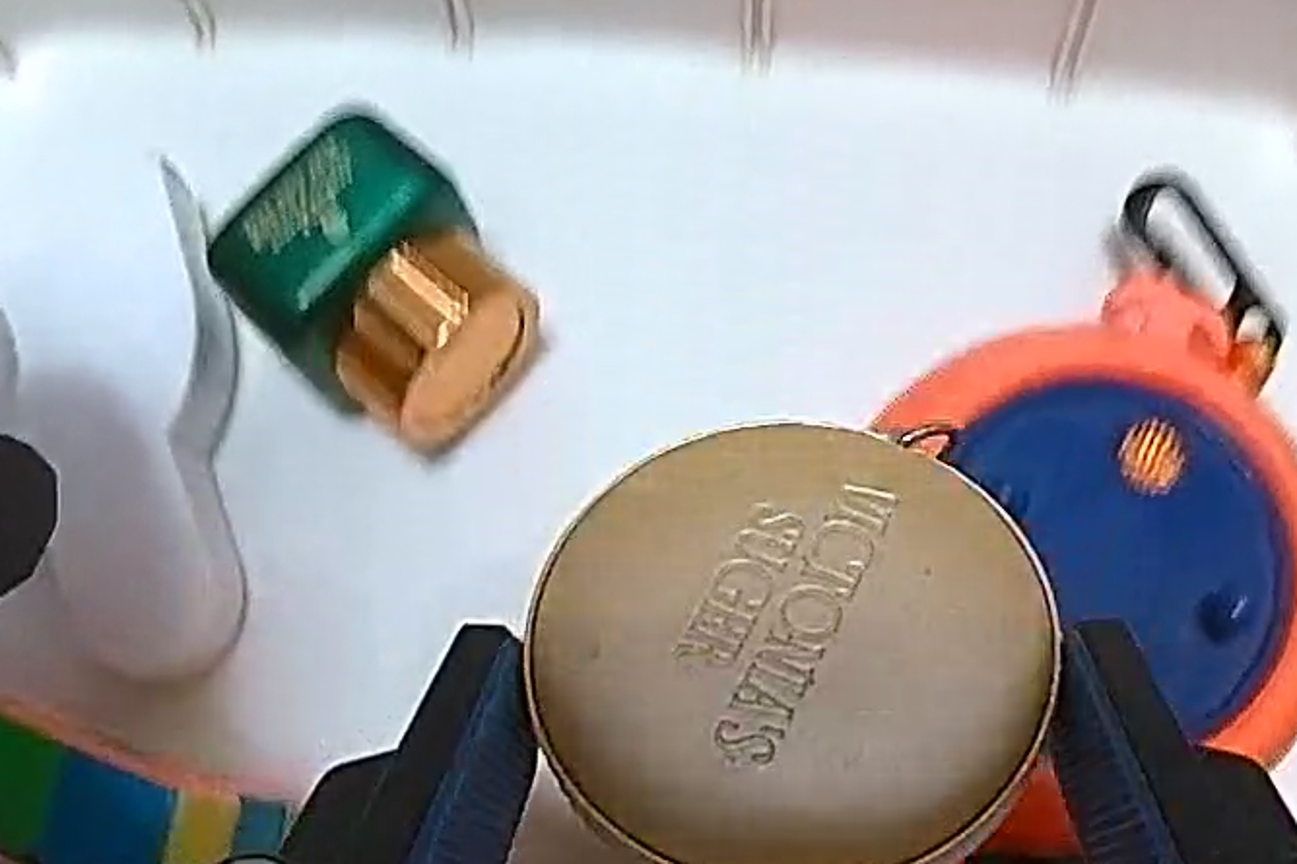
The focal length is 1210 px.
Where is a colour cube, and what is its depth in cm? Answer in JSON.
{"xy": [82, 816], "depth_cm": 11.6}
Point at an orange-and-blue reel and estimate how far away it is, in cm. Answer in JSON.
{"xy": [1189, 525], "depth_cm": 15.4}
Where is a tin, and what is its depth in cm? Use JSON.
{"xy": [791, 680], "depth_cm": 10.8}
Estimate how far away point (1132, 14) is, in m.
0.202
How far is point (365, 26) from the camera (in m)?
0.219
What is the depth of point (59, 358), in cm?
18.1
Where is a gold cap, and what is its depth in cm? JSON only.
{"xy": [443, 346], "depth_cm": 16.8}
